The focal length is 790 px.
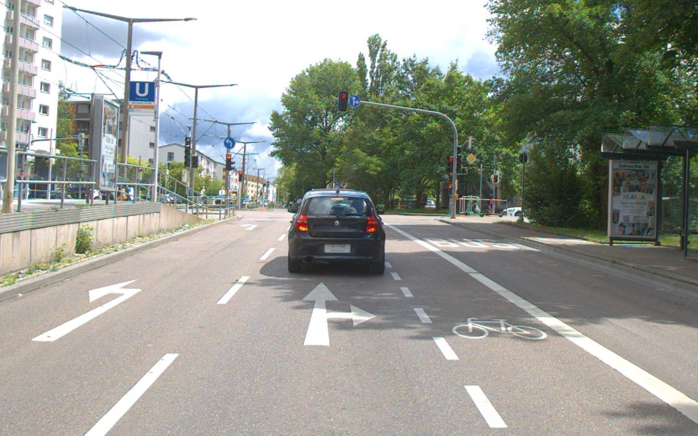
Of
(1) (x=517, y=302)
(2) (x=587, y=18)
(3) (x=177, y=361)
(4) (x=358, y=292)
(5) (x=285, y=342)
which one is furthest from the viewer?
(2) (x=587, y=18)

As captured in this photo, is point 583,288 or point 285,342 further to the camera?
point 583,288

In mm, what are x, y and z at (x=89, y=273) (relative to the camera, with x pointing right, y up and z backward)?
(-4390, -884, -13477)

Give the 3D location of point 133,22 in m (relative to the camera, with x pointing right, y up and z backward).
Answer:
(-11.03, 9.57, -40.42)

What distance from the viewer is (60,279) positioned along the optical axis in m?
12.1

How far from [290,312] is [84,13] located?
3467cm

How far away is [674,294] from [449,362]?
6.31 metres

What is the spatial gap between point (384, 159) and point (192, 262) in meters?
62.4

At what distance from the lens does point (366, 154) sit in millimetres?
77148

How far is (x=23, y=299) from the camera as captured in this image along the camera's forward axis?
409 inches

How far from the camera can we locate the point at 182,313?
9.62 m

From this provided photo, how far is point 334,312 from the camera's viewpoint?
9657 millimetres

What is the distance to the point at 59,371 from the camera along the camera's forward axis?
6484mm

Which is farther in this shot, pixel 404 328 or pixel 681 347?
pixel 404 328

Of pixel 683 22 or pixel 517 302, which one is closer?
pixel 517 302

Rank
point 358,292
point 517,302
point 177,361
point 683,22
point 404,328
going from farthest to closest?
point 683,22 → point 358,292 → point 517,302 → point 404,328 → point 177,361

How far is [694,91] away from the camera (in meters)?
28.0

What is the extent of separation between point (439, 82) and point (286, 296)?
2666 inches

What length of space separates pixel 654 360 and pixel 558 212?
2598cm

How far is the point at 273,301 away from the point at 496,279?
14.6 ft

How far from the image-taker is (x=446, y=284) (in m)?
12.6

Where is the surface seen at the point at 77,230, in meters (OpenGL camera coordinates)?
(-5.02, -0.21, -14.75)

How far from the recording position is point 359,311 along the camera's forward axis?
388 inches
